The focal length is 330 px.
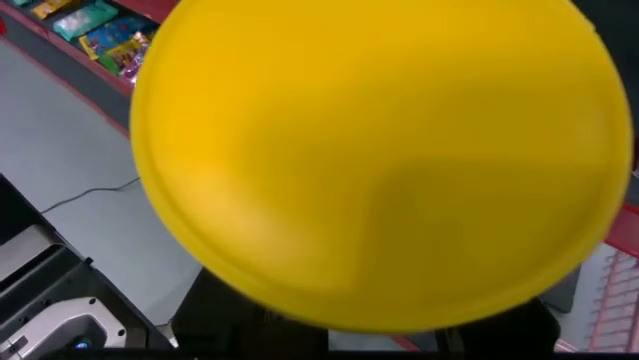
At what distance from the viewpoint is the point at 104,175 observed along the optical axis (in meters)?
1.48

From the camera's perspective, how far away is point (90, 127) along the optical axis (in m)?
1.63

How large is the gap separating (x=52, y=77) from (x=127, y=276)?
1342 millimetres

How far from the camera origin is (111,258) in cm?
127.2

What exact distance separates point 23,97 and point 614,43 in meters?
2.42

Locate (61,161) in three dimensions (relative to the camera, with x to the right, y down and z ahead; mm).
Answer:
(-1210, -92, 1544)

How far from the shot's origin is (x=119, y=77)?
1035 millimetres

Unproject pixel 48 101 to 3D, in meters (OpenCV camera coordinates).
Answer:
(-1.441, -0.426, 1.749)

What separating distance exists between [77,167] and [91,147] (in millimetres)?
113

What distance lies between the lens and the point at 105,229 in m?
1.34

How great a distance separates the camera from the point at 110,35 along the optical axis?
112.6 centimetres

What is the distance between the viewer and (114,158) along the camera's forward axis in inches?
59.67

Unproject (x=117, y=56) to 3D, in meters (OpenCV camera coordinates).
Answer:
(-0.660, -0.410, 1.076)

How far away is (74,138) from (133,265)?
0.81m

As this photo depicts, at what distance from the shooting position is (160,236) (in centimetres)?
128.9

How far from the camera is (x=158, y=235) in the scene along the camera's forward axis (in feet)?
4.24

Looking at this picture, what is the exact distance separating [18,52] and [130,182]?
136.9cm

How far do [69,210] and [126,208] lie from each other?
0.27 m
